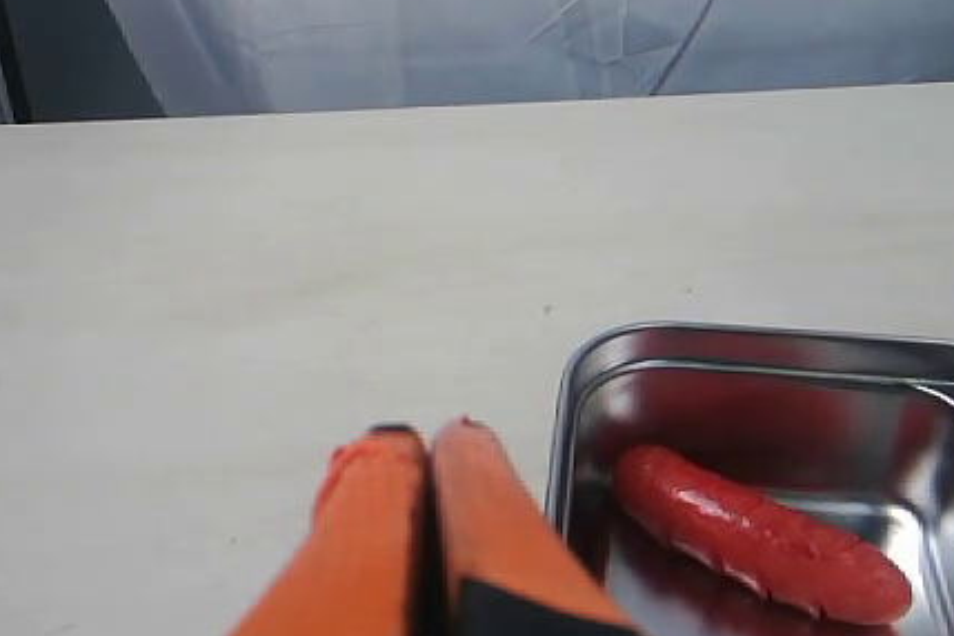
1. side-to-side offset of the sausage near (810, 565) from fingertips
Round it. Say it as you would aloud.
twelve centimetres to the right
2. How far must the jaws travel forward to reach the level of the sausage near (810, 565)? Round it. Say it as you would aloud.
eighteen centimetres
